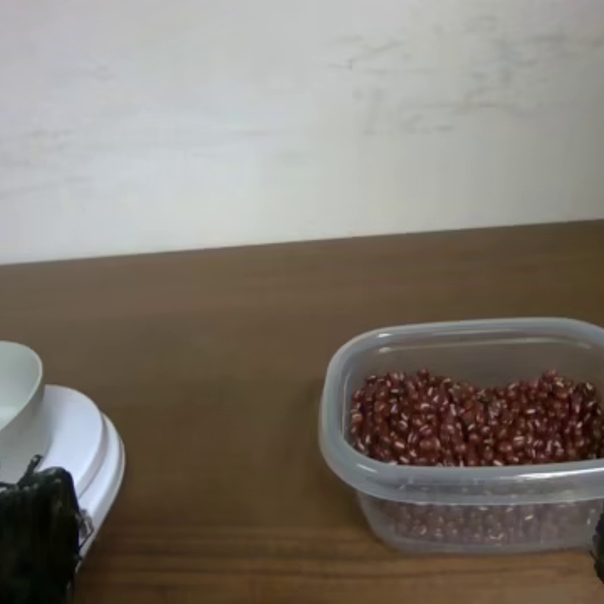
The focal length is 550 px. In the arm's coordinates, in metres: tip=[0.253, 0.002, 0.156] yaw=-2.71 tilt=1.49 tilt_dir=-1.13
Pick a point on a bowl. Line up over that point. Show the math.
Bowl: at (510, 509)
Going straight down, the gripper lands: below the image
Offset right in the image: about 0.058 m
Offset up in the image: about 0.094 m
Image right, in the arm's axes = (cos(yaw), sin(yaw)) = (cos(-2.71), sin(-2.71)) = (-0.908, -0.418)
Image up, in the arm's axes = (-sin(yaw), cos(yaw)) = (0.418, -0.908)
Move = offset right * image right + offset up * image up = 0.058 * (-0.908, -0.418) + 0.094 * (0.418, -0.908) = (-0.013, -0.110) m
Goal = tip + move = (0.253, 0.002) + (-0.013, -0.110) = (0.240, -0.108) m
Length of the move = sqrt((-0.013)^2 + (-0.110)^2) = 0.111 m
Lined up already (within 0.02 m)? 0.111 >= 0.02, so no
